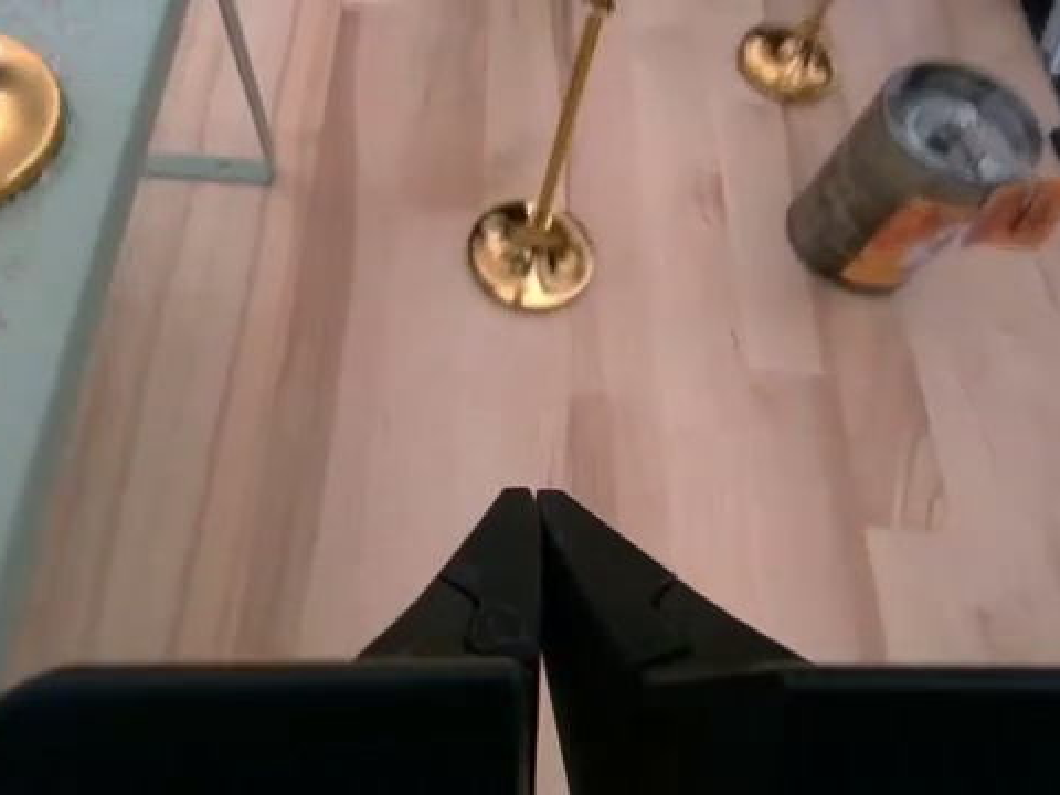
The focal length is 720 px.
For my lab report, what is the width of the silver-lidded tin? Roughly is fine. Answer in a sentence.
The silver-lidded tin is approximately 7 cm in width.
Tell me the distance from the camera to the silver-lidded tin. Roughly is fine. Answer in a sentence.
The camera is separated from the silver-lidded tin by 32 cm.
